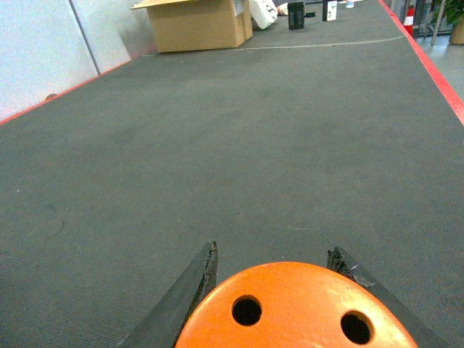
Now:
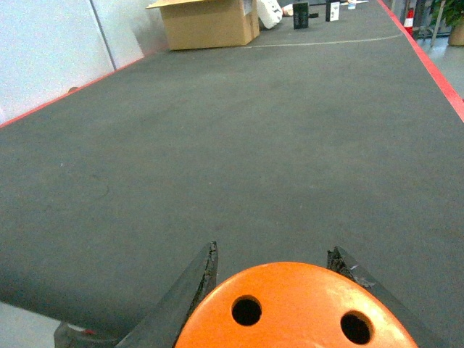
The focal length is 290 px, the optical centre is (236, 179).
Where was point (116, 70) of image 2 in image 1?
[100, 75]
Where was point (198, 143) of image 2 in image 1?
[173, 166]
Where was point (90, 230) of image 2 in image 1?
[31, 282]
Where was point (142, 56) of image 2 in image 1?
[129, 59]
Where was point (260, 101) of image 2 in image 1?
[247, 113]
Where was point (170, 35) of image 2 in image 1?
[157, 37]
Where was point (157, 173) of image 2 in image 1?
[122, 205]
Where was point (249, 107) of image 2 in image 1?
[234, 120]
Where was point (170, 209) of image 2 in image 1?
[129, 256]
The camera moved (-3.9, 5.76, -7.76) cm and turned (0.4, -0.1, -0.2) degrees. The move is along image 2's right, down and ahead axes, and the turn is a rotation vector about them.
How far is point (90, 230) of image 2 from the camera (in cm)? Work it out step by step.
Same point in image 1: (31, 282)
Lens distortion: small
With the camera's turn undone = (31, 282) rotated by (-0.4, 0.1, 0.2) degrees = (31, 283)
Shift in x = 31 - 90 = -59 px
Pixels from centre = 31 - 236 = -205 px
Depth = (focal length * move right - pixels from centre * move ahead) / shift = (290 * (-3.9) - (-205) * (-7.76)) / (-59) = (-1131 - 1590.8) / (-59) = -2721.8 / (-59) = 46.1 cm
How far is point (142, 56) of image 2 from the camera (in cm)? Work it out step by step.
Same point in image 1: (129, 59)
Lens distortion: small
With the camera's turn undone = (129, 59) rotated by (-0.4, 0.1, 0.2) degrees = (130, 61)
Shift in x = 130 - 142 = -12 px
Pixels from centre = 130 - 236 = -106 px
Depth = (focal length * move right - pixels from centre * move ahead) / shift = (290 * (-3.9) - (-106) * (-7.76)) / (-12) = (-1131 - 822.56) / (-12) = -1953.56 / (-12) = 162.8 cm
